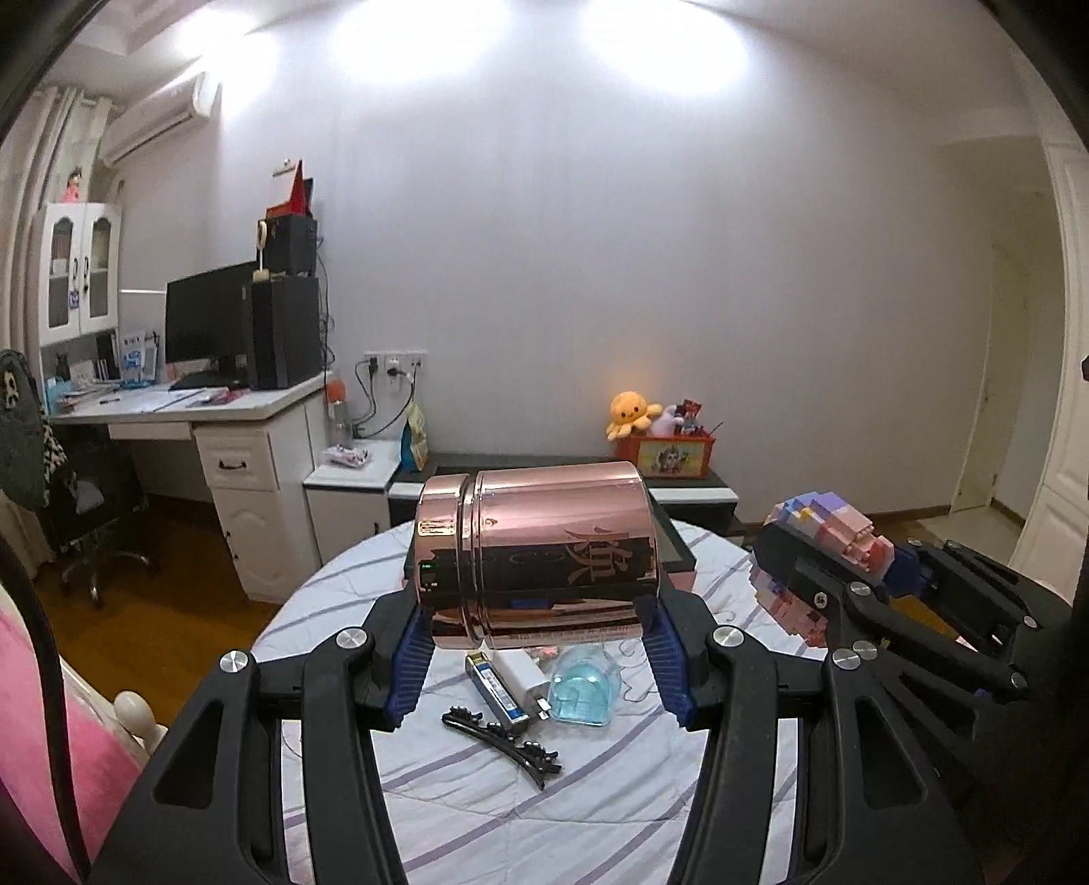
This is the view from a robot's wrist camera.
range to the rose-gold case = 87 mm
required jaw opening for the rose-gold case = 53 mm
